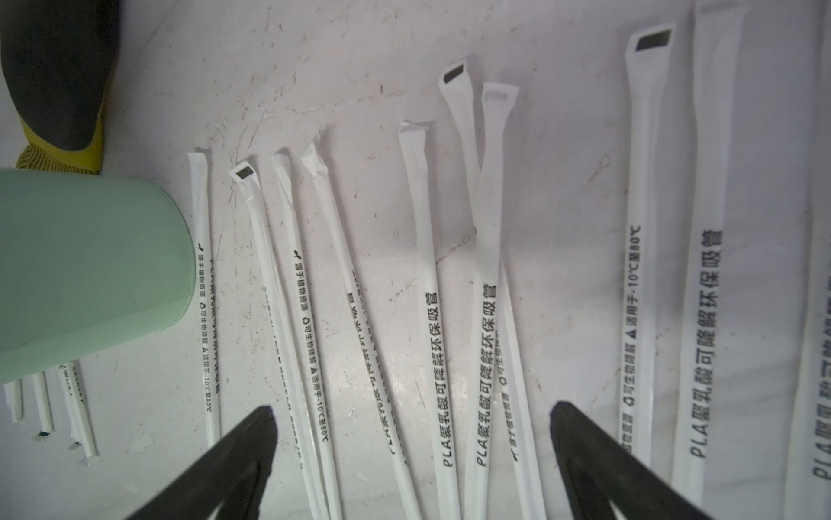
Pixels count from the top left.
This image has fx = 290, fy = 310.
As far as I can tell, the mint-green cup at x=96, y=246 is 153 millimetres from the camera.
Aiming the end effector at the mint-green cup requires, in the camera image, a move up.
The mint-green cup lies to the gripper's left.
